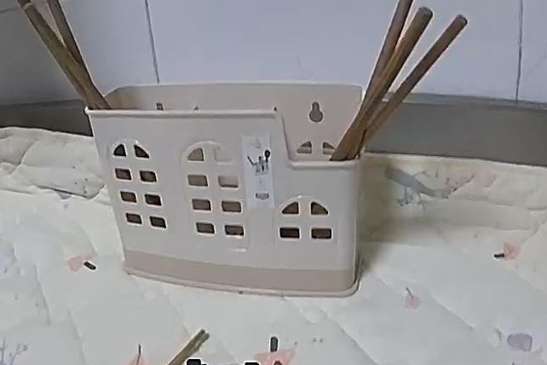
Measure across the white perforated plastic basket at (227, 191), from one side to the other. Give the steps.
Real size ≈ 15.5 cm
Opposite edges: (220, 287), (225, 84)
Apparent size = √((225 − 220)² + (287 − 84)²) = 203 px
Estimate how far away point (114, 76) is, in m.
0.494
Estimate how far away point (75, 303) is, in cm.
40.8
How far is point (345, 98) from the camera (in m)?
0.354
